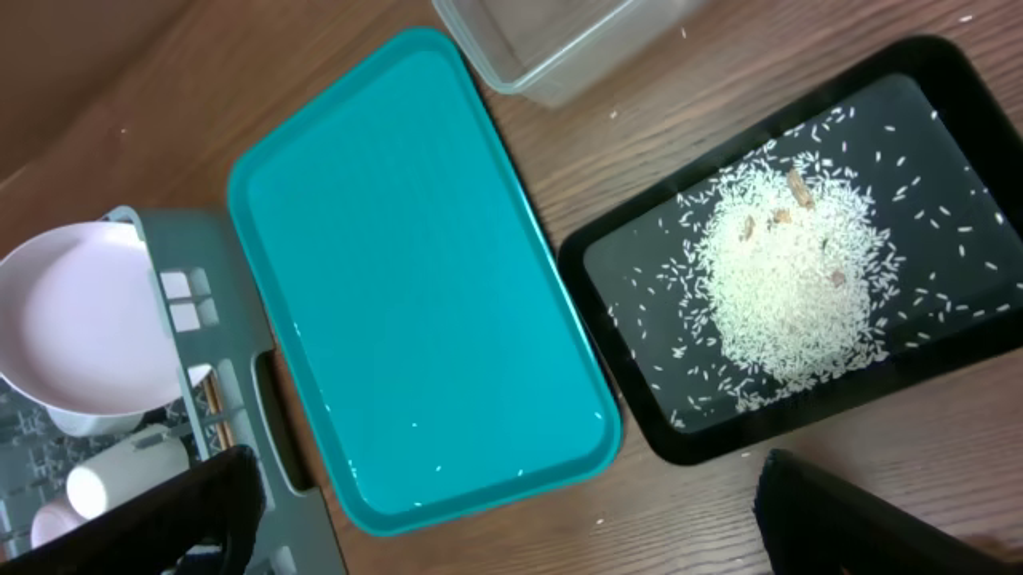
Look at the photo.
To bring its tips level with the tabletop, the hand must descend 12.9 inches.
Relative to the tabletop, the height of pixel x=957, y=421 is 0.0 inches.
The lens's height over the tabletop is 16.3 inches.
